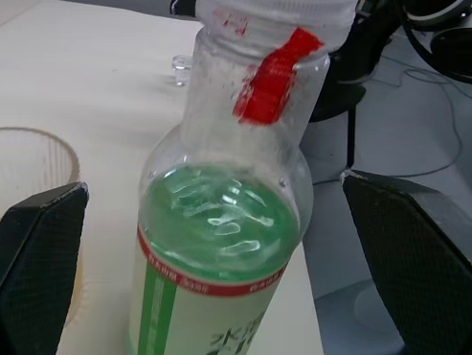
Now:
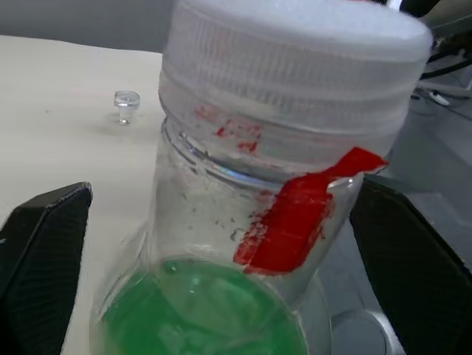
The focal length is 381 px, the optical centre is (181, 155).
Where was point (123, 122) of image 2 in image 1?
[178, 84]
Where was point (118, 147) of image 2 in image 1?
[171, 103]
